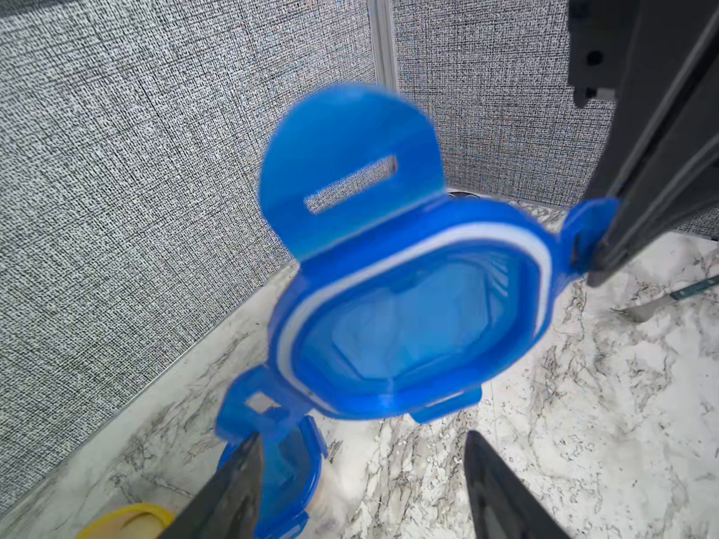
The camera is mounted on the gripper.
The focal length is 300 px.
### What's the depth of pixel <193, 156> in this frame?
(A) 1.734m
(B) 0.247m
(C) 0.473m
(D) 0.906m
C

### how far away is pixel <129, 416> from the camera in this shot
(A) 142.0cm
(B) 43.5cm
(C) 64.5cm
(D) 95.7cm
B

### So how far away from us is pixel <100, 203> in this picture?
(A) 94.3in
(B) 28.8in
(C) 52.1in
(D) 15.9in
D

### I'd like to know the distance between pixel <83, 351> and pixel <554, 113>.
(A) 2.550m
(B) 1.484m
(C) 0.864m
C

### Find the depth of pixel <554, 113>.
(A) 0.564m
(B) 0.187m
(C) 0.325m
A

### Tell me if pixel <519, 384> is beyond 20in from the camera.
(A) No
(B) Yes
A

